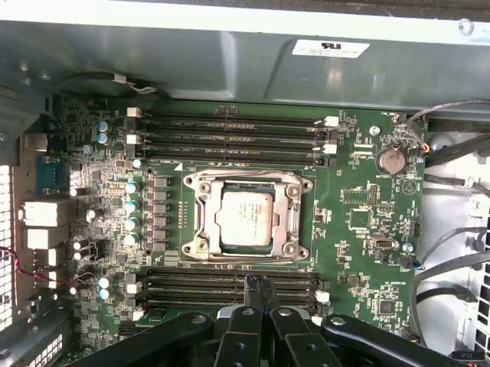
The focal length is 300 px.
1. I'd like the distance from the camera to the cpu located at [243, 217]. (Unit: millimeters) Roughly is fine.
241 mm.
2. For this image, determine the depth of the green motherboard located at [360, 230]. (Unit: millimeters) Roughly is fine.
252 mm.
3. the cpu located at [243, 217] how wide
(Unit: millimeters) Roughly is fine.
44 mm.
